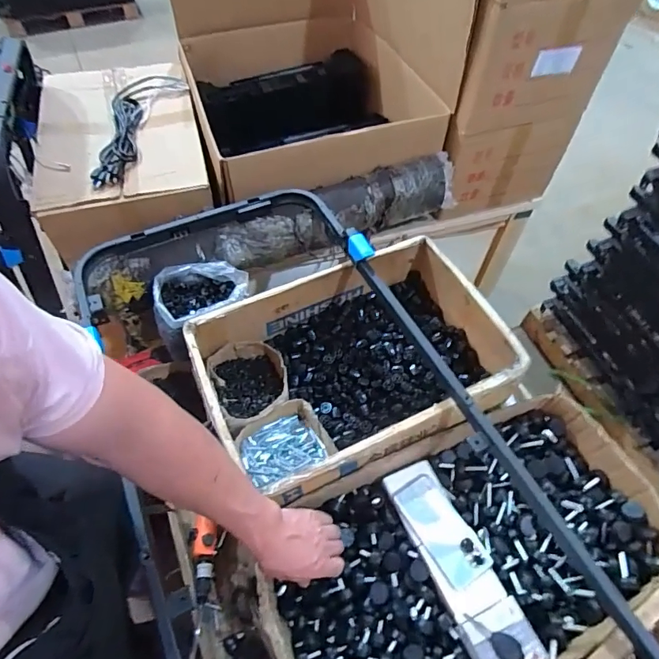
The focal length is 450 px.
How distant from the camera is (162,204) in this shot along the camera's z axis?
36.35 inches

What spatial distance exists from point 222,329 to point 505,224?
3.006ft

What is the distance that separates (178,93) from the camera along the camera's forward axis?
1109mm

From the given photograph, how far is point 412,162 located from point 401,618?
2.944 ft

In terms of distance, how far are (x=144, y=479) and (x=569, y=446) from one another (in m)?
0.688

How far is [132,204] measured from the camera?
0.904m

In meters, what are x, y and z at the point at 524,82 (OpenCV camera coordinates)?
(0.411, -0.521, 0.959)

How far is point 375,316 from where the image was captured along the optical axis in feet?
3.086

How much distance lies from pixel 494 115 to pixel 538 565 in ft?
2.975

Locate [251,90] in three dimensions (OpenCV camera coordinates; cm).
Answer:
(-21.6, -66.4, 126.2)

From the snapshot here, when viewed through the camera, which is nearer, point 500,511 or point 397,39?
point 500,511

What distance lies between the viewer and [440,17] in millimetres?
1129

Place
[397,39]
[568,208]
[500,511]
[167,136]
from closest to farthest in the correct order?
[500,511]
[167,136]
[397,39]
[568,208]

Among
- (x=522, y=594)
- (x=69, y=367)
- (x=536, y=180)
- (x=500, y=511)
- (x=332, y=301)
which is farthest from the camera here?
(x=536, y=180)

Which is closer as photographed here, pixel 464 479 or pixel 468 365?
pixel 464 479

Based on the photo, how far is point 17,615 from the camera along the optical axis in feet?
1.162

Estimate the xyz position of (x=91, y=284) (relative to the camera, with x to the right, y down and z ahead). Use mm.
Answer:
(-450, -86, 859)

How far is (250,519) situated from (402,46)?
1.300 meters

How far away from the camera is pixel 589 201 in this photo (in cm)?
212.4

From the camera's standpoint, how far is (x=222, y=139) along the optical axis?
1289 mm

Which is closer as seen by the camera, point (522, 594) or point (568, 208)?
point (522, 594)

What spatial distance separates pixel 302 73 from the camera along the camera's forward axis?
127.7cm

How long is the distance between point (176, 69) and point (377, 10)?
0.565 m
